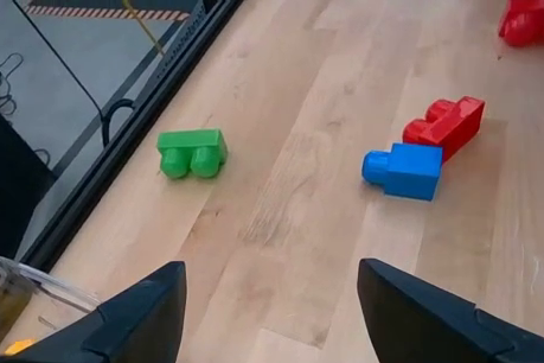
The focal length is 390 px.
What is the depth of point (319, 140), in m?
0.382
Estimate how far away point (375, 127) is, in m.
0.376
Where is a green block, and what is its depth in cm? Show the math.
Location: (192, 148)
Edges: (161, 155), (227, 152)
Size in the image = √((227 − 161)² + (155 − 152)²) = 66 px
Real size ≈ 6.4 cm
Distance = focal length × real size ÷ size in the image = 390 × 6.4 ÷ 66 = 37.8 cm
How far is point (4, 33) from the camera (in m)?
2.817
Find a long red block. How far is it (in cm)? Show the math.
Location: (450, 126)
Edges: (430, 105), (464, 145)
Size in the image = √((464 − 430)² + (145 − 105)²) = 52 px
Real size ≈ 4.6 cm
Distance = focal length × real size ÷ size in the image = 390 × 4.6 ÷ 52 = 34.5 cm
